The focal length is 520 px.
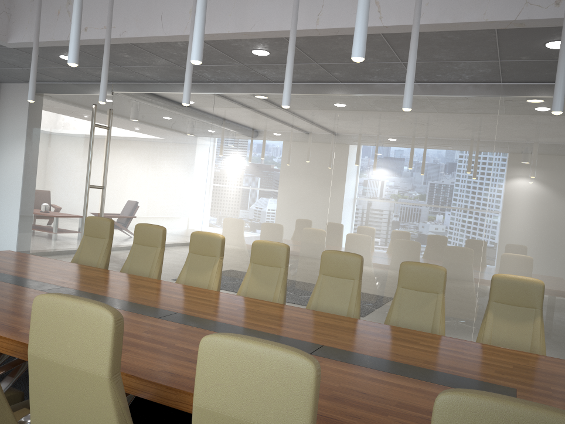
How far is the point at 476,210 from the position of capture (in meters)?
6.34

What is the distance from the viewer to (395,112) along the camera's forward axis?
6.76 m

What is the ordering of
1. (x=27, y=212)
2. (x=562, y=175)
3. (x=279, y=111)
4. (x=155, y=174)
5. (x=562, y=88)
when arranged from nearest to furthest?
1. (x=562, y=88)
2. (x=562, y=175)
3. (x=279, y=111)
4. (x=155, y=174)
5. (x=27, y=212)

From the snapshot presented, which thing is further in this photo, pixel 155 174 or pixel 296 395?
pixel 155 174

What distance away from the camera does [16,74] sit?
346 inches

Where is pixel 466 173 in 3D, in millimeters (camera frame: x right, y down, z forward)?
(2251, -474, 6396)

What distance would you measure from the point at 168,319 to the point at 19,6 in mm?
5006

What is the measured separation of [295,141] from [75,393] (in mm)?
5656

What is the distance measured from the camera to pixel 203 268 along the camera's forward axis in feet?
19.0

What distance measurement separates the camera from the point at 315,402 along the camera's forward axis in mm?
1616

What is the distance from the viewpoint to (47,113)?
932cm

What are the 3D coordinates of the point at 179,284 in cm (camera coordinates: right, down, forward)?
(-104, 74, 526)

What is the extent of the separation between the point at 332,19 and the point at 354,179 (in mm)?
2574

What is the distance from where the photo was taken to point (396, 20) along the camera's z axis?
4598mm

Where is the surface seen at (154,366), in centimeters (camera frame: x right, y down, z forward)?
(-70, 84, 282)

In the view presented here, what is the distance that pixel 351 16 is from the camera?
4.77m

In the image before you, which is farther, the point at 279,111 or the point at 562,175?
the point at 279,111

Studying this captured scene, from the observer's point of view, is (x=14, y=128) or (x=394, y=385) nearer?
(x=394, y=385)

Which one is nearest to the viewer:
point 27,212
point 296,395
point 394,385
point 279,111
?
point 296,395

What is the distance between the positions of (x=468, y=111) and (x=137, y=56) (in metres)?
4.23

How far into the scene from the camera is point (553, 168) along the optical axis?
601 centimetres

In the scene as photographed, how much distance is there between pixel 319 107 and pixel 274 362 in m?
5.89

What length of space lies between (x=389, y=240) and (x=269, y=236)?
1.73 metres
